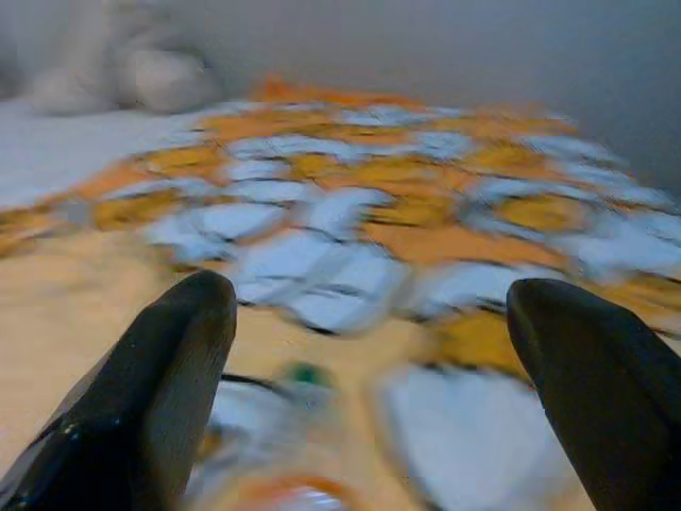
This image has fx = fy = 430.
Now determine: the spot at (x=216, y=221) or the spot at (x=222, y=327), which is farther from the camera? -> The spot at (x=216, y=221).
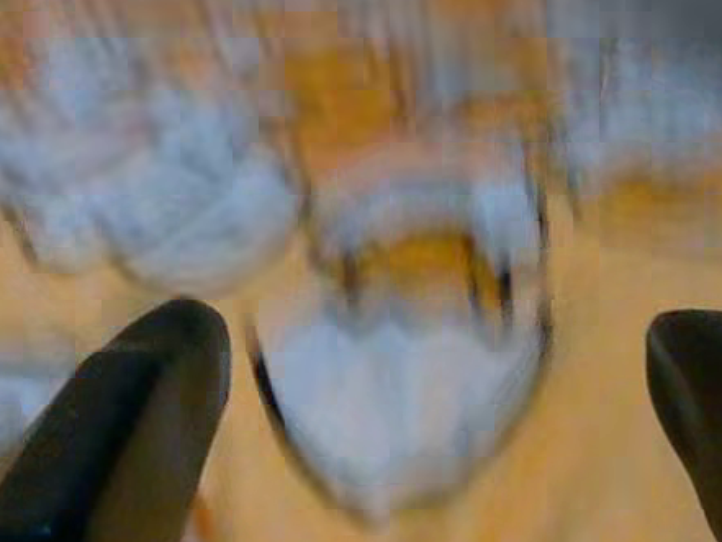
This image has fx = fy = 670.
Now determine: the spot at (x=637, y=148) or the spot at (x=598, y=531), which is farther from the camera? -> The spot at (x=637, y=148).
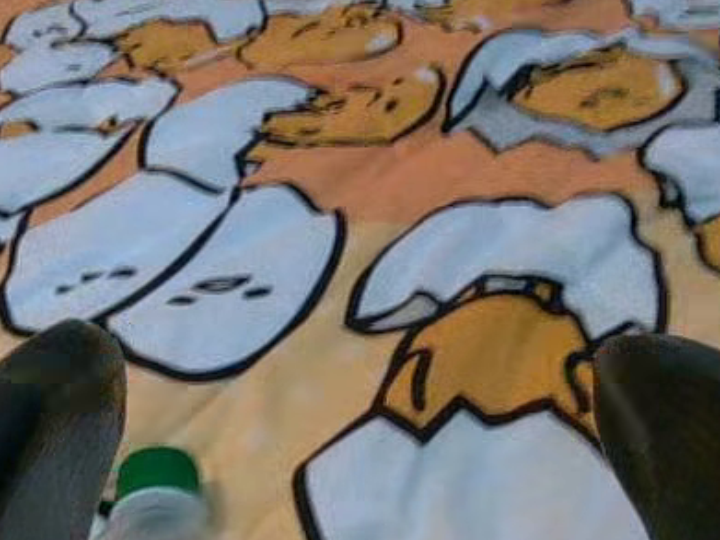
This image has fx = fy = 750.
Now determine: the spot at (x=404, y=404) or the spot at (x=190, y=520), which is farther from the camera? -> The spot at (x=404, y=404).
